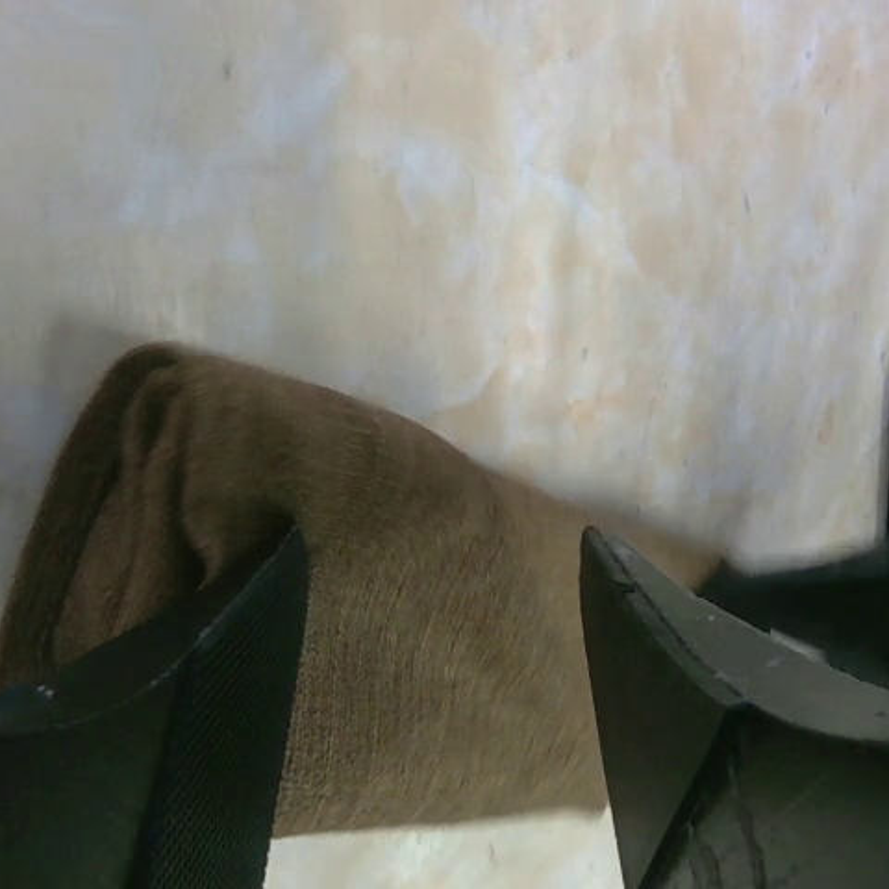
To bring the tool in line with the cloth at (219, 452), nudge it left.
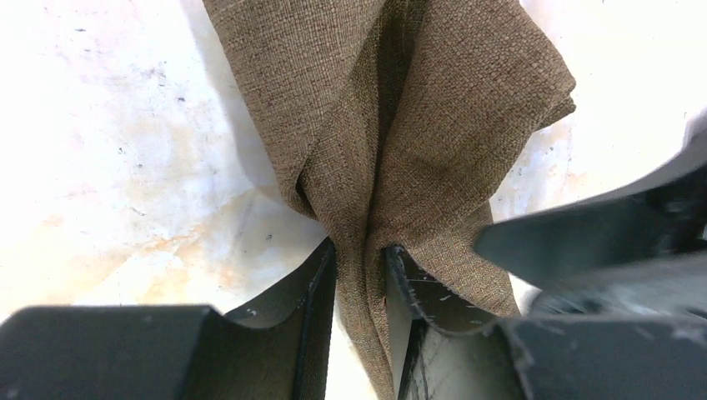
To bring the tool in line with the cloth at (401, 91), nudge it right.
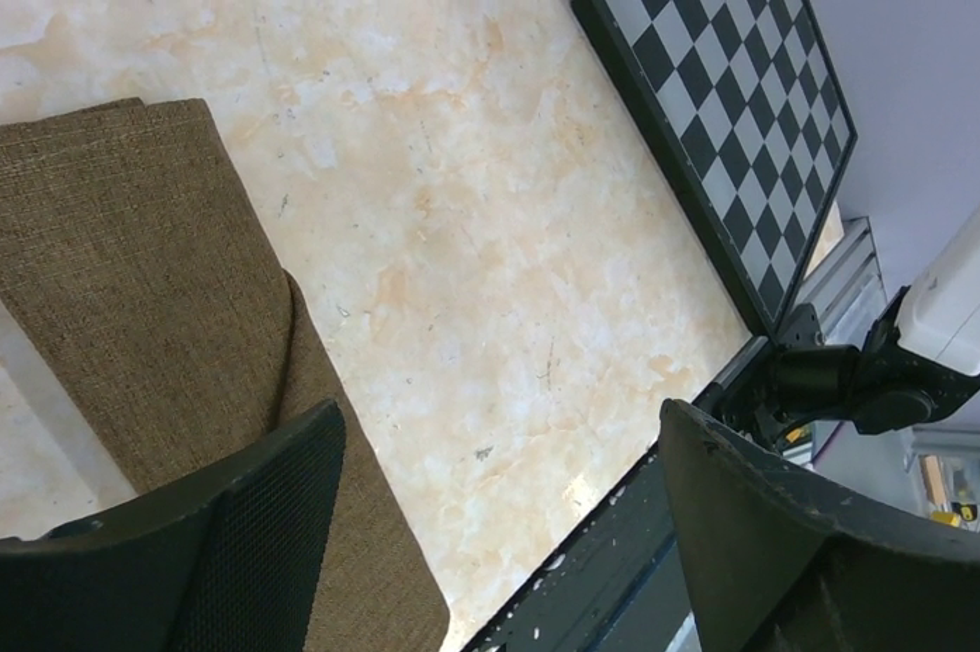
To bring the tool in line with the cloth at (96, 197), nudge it left.
